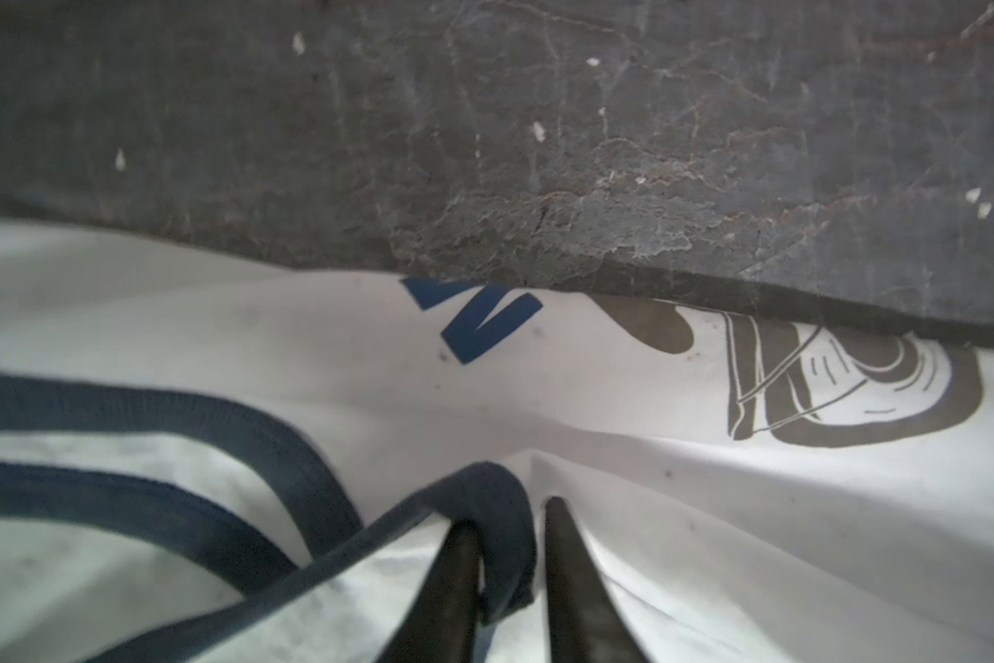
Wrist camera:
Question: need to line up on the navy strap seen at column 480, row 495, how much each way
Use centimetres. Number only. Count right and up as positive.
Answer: -0.7, 1.1

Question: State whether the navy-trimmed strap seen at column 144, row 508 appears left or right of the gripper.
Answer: left

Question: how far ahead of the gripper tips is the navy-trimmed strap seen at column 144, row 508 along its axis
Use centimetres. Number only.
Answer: 0.7

